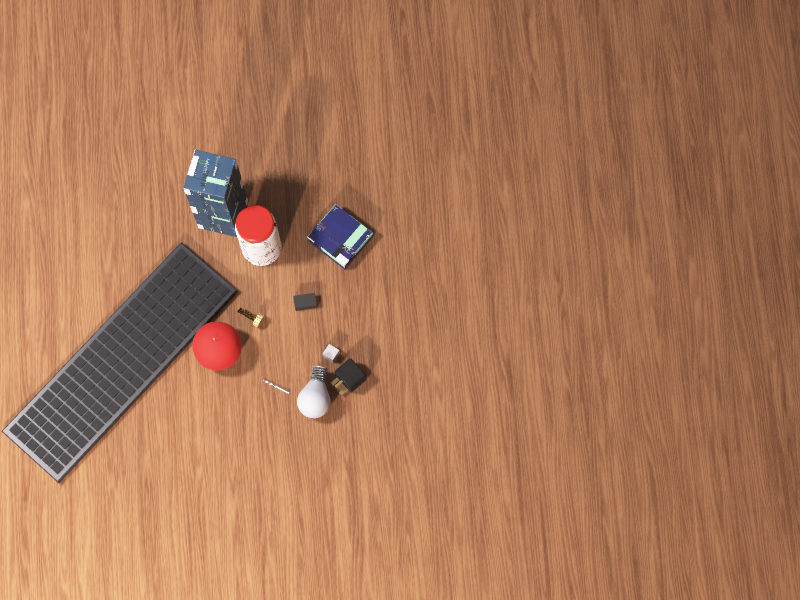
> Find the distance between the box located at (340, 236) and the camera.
Approx. 3.29 m
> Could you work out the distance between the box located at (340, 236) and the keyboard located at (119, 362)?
Approx. 0.42 m
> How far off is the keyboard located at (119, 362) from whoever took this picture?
Approx. 3.25 m
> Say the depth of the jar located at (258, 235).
Approx. 3.18 m
